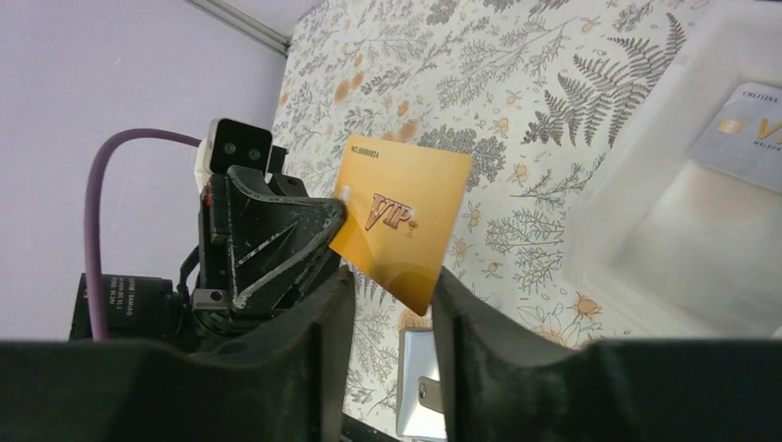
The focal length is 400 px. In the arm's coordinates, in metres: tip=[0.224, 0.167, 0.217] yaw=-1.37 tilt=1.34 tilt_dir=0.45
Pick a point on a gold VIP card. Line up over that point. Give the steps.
Gold VIP card: pixel (403, 221)
Going straight down, the gripper lands at: (392, 274)
Offset right in the picture ≈ 0.011 m
Offset up in the picture ≈ 0.016 m
Picture right, in the arm's axes = (cos(yaw), sin(yaw)) = (cos(-1.37), sin(-1.37)) = (0.199, -0.980)
Picture up, in the arm's axes = (-sin(yaw), cos(yaw)) = (0.980, 0.199)
Move = offset right × picture right + offset up × picture up = 0.011 × (0.199, -0.980) + 0.016 × (0.980, 0.199) = (0.018, -0.008) m
Goal = tip + move = (0.224, 0.167) + (0.018, -0.008) = (0.242, 0.159) m
Length of the move = √(0.018² + (-0.008)²) = 0.01970 m
Lined up before moving (within 0.02 m)? 0.01970 < 0.02, so yes
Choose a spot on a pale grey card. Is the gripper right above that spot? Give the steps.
Pale grey card: pixel (743, 134)
Going straight down, the gripper lands at: (392, 274)
Offset right in the picture ≈ 0.104 m
Offset up in the picture ≈ 0.102 m
Picture right, in the arm's axes = (cos(yaw), sin(yaw)) = (cos(-1.37), sin(-1.37)) = (0.199, -0.980)
Picture up, in the arm's axes = (-sin(yaw), cos(yaw)) = (0.980, 0.199)
Move = offset right × picture right + offset up × picture up = 0.104 × (0.199, -0.980) + 0.102 × (0.980, 0.199) = (0.121, -0.082) m
Goal = tip + move = (0.224, 0.167) + (0.121, -0.082) = (0.345, 0.085) m
Length of the move = √(0.121² + (-0.082)²) = 0.146 m
Lined up (within 0.02 m)? 0.146 ≥ 0.02, so no
